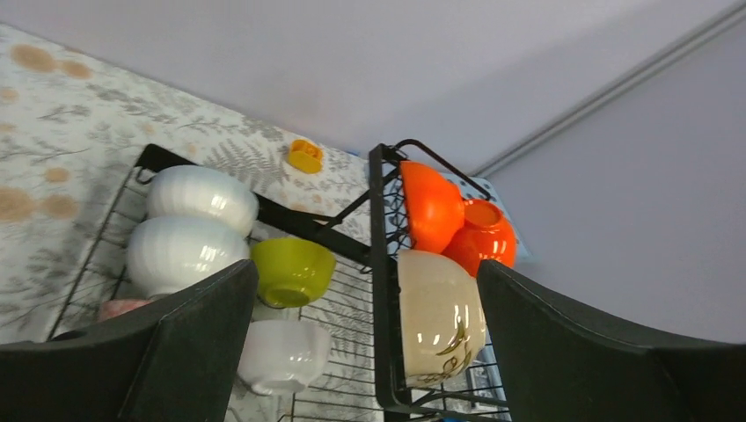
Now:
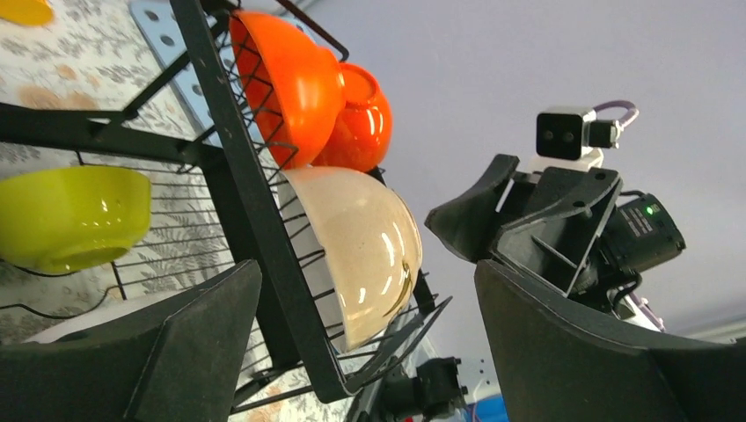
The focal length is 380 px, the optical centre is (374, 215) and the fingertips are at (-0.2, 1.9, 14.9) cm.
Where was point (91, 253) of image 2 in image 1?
[291, 294]
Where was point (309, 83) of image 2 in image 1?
[435, 204]
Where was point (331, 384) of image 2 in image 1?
[387, 392]
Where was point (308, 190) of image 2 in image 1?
[406, 261]
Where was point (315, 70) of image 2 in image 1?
[441, 198]
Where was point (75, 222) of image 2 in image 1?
[289, 272]
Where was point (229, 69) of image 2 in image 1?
[395, 192]
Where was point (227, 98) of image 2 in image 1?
[379, 204]
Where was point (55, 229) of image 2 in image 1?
[278, 272]
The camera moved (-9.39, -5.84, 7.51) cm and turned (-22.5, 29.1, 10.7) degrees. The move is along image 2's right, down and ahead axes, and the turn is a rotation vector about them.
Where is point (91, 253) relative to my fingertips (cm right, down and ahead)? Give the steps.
Match in image 1: (291, 294)
Lens distortion: small
Corrected for the turn = (291, 294) rotated by (22.5, -29.1, -10.7) degrees = (49, 181)
Disparity in y = 181 - 253 = -72 px
Pixels from centre = 181 - 215 = -34 px
Depth = (focal length * move down - pixels from centre * move ahead) / disparity = (380 * (-5.84) - (-34) * 7.51) / (-72) = (-2219.2 - (-255.34)) / (-72) = -1963.86 / (-72) = 27.3 cm
Right of the camera ≈ -20.7 cm
Down from the camera ≈ 2.8 cm
From the fingertips = (right, down, depth) - fingertips = (-20.7, 2.8, 27.3) - (-0.2, 1.9, 14.9) = (-20.5, 0.9, 12.4) cm
Between the fingers? no
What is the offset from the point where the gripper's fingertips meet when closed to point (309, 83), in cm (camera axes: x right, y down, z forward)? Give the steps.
Match in image 1: (435, 204)
Lens distortion: small
Corrected for the turn = (435, 204) rotated by (22.5, -29.1, -10.7) degrees = (210, 43)
Disparity in x = 210 - 309 = -99 px
Pixels from centre = 210 - 374 = -164 px
Depth = (focal length * move right - pixels from centre * move ahead) / disparity = (380 * (-9.39) - (-164) * 7.51) / (-99) = (-3568.2 - (-1231.64)) / (-99) = -2336.56 / (-99) = 23.6 cm
Right of the camera = (x - centre x) * depth / focal length = (309 - 374) * 23.6 / 380 = -4.0 cm
Down from the camera = (y - centre y) * depth / focal length = (83 - 215) * 23.6 / 380 = -8.2 cm
From the fingertips = (right, down, depth) - fingertips = (-4.0, -8.2, 23.6) - (-0.2, 1.9, 14.9) = (-3.8, -10.1, 8.7) cm
Between the fingers? no
